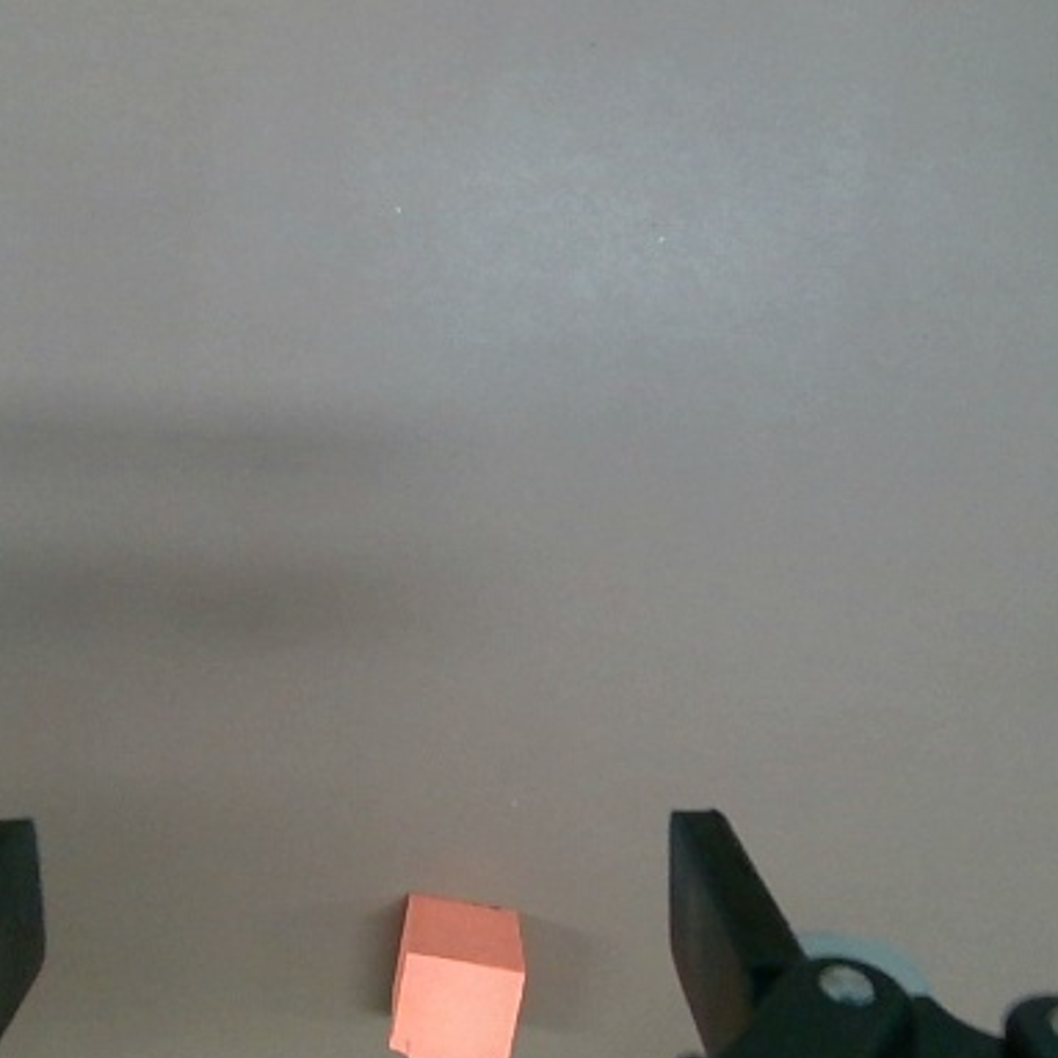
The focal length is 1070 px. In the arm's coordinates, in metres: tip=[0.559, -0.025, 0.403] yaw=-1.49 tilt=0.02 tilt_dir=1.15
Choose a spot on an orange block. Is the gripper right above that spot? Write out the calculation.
Orange block: pixel (462, 970)
Where the gripper would land: (412, 468)
Gap right in the picture ≈ 0.022 m
Gap up in the picture ≈ -0.253 m
Picture right, in the arm's axes = (cos(yaw), sin(yaw)) = (cos(-1.49), sin(-1.49)) = (0.081, -0.997)
Picture up, in the arm's axes = (-sin(yaw), cos(yaw)) = (0.997, 0.081)
Move = gap right × picture right + gap up × picture up = 0.022 × (0.081, -0.997) + (-0.253) × (0.997, 0.081) = (-0.250, -0.042) m
Target = tip + move = (0.559, -0.025) + (-0.250, -0.042) = (0.309, -0.067) m
Length of the move = √((-0.250)² + (-0.042)²) = 0.254 m
Lined up (within 0.02 m)? 0.254 ≥ 0.02, so no
